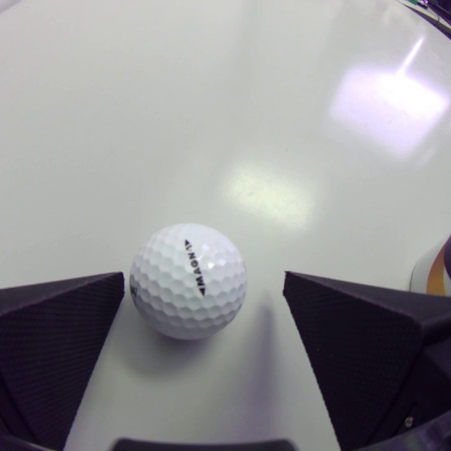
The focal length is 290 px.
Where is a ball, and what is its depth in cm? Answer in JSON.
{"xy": [188, 280], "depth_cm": 8.5}
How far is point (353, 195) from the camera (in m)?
0.155
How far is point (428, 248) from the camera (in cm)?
14.1
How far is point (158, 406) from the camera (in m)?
0.097
